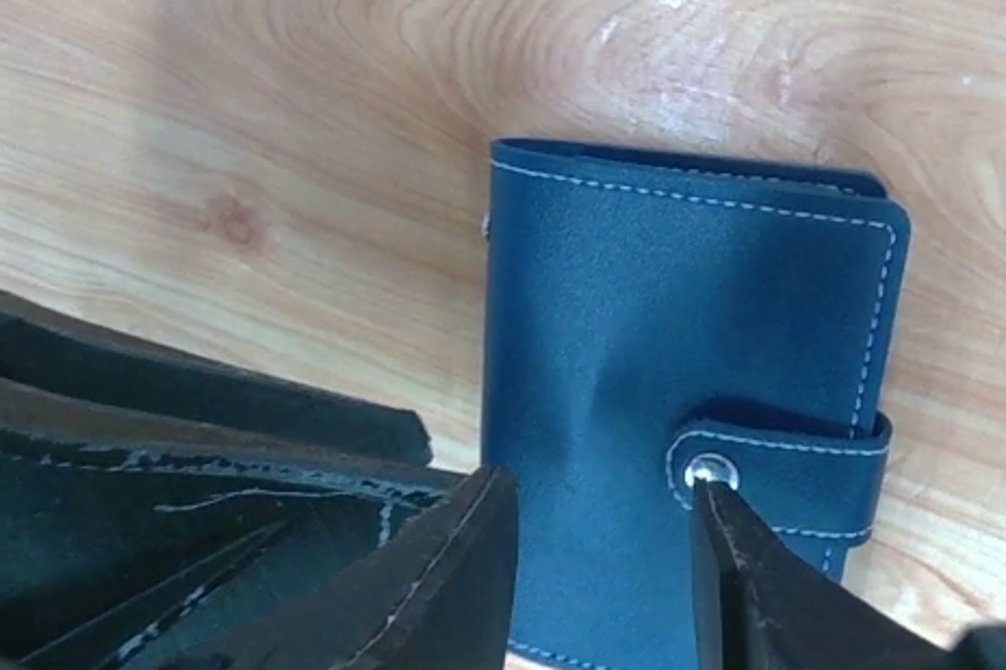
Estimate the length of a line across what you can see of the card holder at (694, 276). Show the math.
Actual size ≈ 7.6 cm
Edge pixels: (485, 404), (886, 444)
Size in pixels = sqrt((886 - 485)^2 + (444 - 404)^2) = 403 px
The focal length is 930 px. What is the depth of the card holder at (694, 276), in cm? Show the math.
Distance from the camera = focal length * actual size / size in pixels = 930 * 7.6 / 403 = 17.5 cm
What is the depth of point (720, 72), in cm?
16.7
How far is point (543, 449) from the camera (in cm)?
18.1
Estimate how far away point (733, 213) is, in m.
0.155
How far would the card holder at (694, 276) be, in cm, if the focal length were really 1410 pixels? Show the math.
Distance from the camera = focal length * actual size / size in pixels = 1410 * 7.6 / 403 = 26.6 cm
